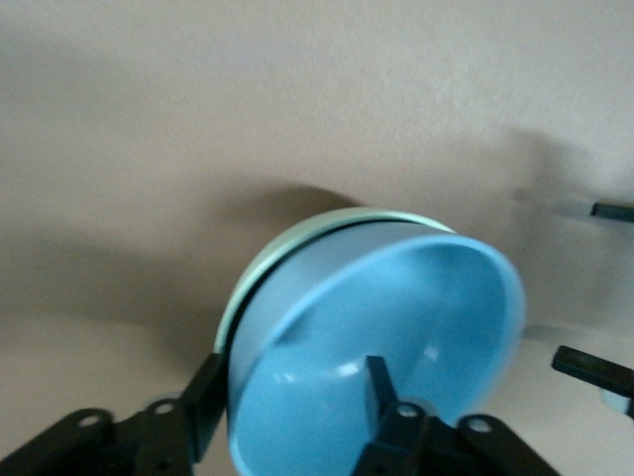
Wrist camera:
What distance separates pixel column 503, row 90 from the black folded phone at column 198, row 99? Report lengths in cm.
black folded phone not found
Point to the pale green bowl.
column 298, row 238
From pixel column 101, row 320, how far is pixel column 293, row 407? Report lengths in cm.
10.7 centimeters
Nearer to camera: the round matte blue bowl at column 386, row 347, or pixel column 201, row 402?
pixel column 201, row 402
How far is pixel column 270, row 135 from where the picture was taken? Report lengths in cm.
18.1 centimeters
